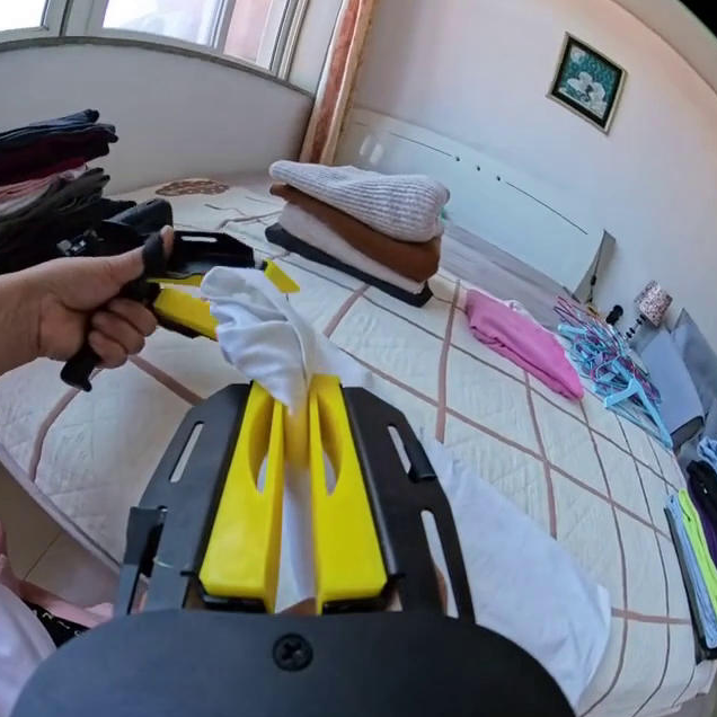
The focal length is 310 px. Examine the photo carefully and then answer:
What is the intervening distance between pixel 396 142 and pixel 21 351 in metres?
2.327

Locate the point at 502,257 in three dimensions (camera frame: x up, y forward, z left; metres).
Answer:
(0.577, 1.680, -0.809)

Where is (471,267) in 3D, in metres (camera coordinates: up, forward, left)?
(0.352, 1.178, -0.436)

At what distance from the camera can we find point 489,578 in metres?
0.237

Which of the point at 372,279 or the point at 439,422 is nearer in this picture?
the point at 439,422

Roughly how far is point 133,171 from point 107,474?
3.447 ft

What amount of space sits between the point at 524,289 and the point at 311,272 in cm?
109.8

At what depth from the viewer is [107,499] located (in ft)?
0.644

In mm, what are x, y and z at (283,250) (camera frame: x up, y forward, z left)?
(236, 656, 153)

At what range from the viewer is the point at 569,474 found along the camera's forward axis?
0.425 metres

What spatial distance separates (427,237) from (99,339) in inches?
22.33

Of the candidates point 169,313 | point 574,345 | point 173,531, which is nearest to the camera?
point 173,531

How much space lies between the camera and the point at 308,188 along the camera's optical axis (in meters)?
0.565

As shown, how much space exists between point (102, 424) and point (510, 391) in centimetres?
59.8

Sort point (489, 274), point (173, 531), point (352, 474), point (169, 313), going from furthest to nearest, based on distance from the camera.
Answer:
point (489, 274), point (169, 313), point (352, 474), point (173, 531)

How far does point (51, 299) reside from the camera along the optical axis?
14.4 cm

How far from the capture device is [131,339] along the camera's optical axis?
0.193m

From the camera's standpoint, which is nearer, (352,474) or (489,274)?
(352,474)

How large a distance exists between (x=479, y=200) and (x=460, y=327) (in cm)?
170.4

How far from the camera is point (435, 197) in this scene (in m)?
0.549

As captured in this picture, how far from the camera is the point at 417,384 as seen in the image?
43.8 centimetres

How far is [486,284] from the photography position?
1.062 meters

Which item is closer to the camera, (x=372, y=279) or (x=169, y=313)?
(x=169, y=313)
